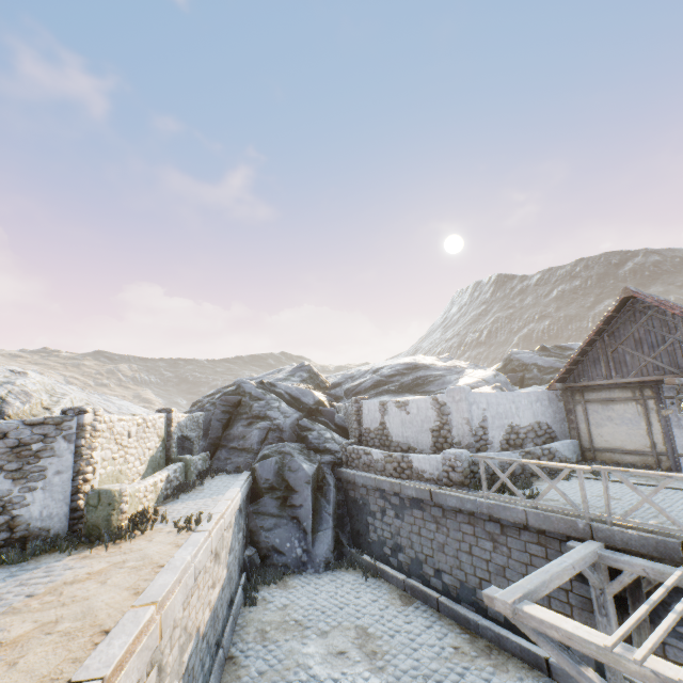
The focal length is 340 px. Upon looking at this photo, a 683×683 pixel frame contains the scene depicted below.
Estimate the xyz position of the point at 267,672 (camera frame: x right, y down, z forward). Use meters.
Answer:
(-1.76, 7.88, 8.12)

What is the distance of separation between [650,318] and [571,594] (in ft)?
29.1

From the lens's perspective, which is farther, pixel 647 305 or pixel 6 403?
pixel 6 403

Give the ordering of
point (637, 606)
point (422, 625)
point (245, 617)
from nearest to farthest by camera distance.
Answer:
1. point (637, 606)
2. point (422, 625)
3. point (245, 617)

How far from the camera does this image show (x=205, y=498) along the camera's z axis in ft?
38.3

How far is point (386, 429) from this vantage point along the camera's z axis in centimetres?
1496

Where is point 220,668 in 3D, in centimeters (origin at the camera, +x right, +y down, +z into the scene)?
(-288, 779, 813)

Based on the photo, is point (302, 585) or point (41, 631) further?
point (302, 585)

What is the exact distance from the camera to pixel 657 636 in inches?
164

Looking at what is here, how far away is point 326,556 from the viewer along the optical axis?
1318cm

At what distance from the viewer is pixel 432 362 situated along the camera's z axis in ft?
101

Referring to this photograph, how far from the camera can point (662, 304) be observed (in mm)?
10445

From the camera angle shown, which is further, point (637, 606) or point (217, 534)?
point (217, 534)

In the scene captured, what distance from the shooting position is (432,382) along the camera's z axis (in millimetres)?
26969

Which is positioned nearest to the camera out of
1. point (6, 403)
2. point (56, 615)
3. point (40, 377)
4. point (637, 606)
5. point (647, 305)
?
point (56, 615)

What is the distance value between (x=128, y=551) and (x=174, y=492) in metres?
5.37

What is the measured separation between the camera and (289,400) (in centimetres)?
1922

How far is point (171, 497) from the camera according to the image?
12156 mm

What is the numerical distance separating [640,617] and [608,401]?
960cm

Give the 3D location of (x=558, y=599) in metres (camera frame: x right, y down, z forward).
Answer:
(4.91, 5.83, 7.72)

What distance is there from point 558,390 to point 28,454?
56.3 ft

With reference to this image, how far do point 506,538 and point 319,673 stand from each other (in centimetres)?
558

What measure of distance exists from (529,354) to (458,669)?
28.6 m
